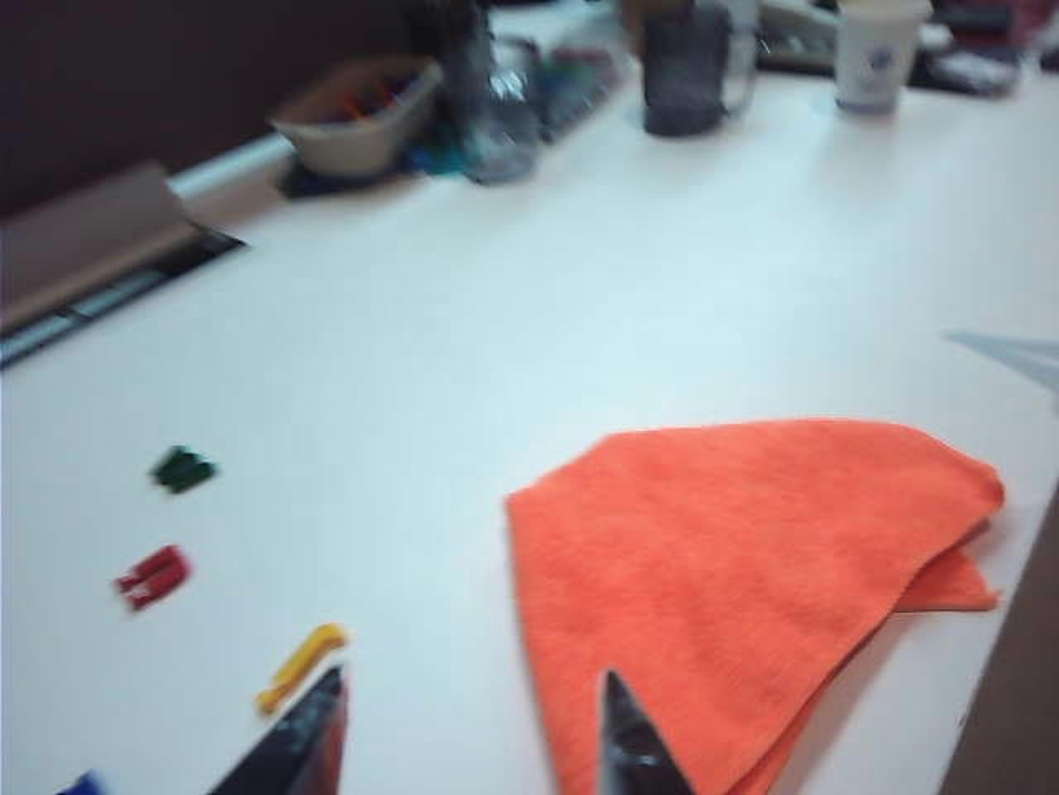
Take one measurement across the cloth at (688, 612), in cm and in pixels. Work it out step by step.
Actual size ≈ 18.8 cm
Edges: (521, 624), (988, 592)
Size in the image = sqrt((988 - 521)^2 + (624 - 592)^2) = 468 px
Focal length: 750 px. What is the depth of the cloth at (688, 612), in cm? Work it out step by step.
Depth = focal length * actual size / size in the image = 750 * 18.8 / 468 = 30.1 cm
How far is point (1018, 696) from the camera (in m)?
0.273
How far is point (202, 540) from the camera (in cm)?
36.6
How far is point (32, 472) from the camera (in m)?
0.415
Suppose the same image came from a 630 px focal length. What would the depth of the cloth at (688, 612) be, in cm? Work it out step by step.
Depth = focal length * actual size / size in the image = 630 * 18.8 / 468 = 25.3 cm
